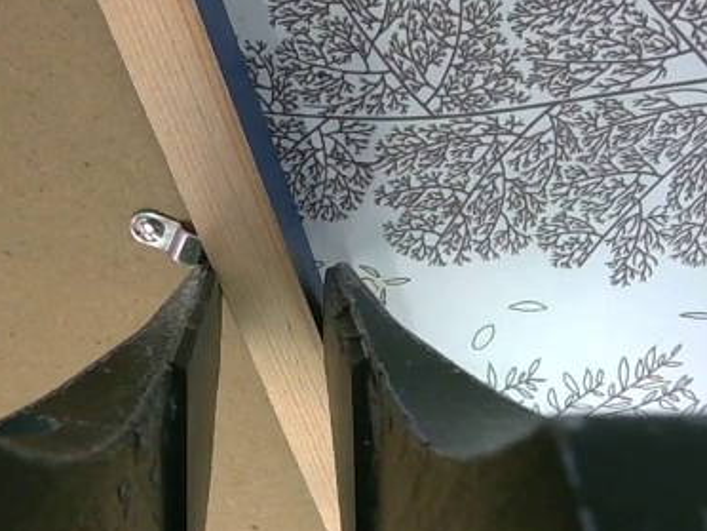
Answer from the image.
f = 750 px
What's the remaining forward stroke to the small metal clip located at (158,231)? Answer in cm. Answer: 1 cm.
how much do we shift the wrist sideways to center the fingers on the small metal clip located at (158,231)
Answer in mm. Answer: 22 mm to the left.
